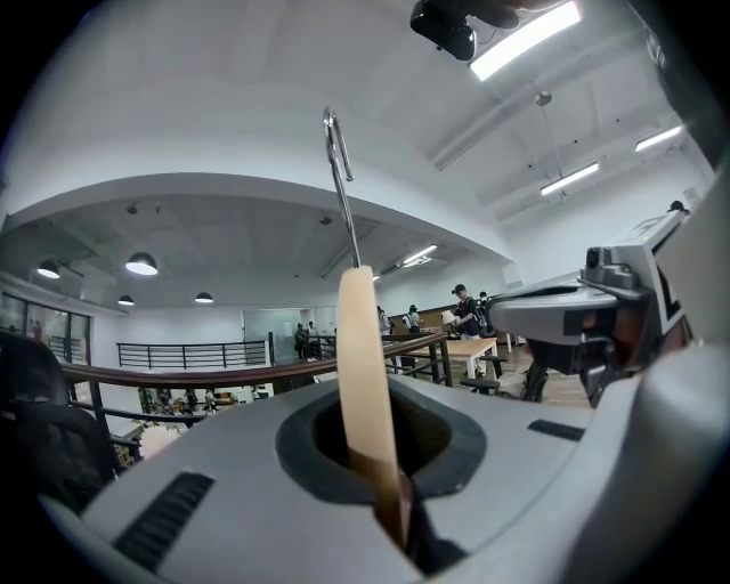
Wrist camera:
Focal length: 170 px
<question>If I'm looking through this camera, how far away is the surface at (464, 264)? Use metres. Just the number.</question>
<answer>4.996</answer>
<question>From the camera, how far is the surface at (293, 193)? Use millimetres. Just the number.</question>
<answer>1129</answer>
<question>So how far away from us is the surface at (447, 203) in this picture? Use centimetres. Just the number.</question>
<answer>223.8</answer>
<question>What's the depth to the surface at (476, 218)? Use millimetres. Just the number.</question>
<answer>2763</answer>
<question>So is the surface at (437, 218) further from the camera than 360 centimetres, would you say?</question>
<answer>No.</answer>
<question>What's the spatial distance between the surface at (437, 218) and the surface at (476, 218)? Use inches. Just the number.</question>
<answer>59.1</answer>
